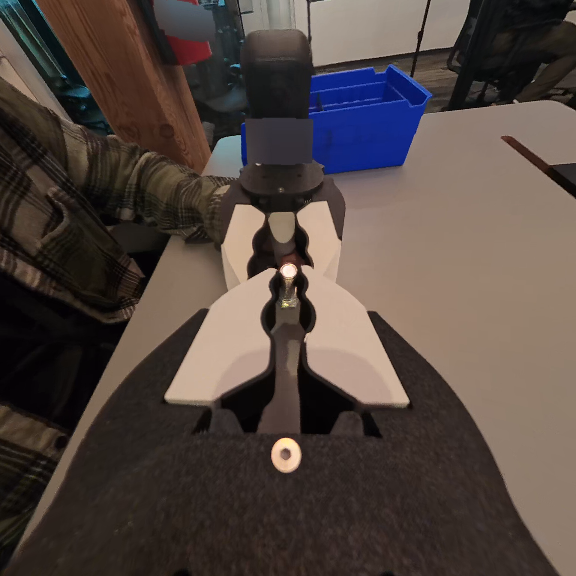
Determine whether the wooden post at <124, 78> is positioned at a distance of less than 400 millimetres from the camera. No
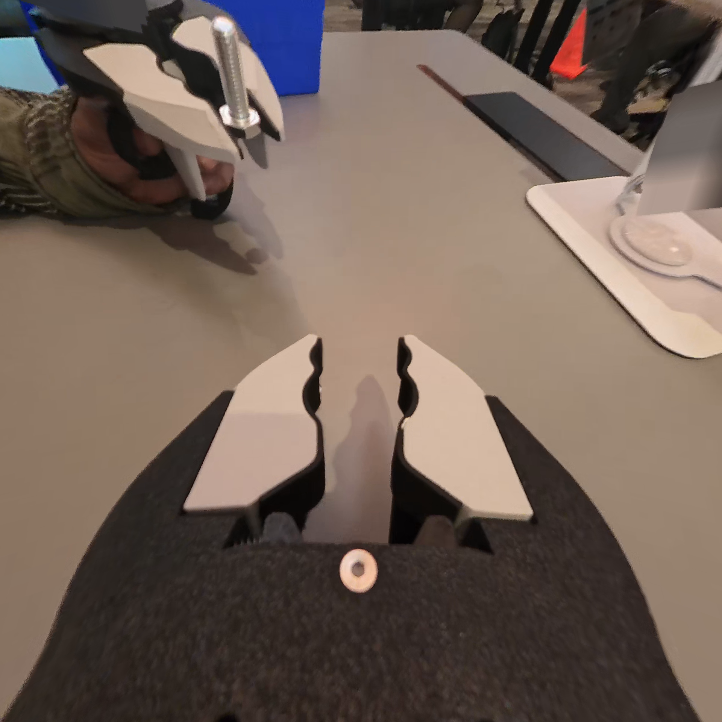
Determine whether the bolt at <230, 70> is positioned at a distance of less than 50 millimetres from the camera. No
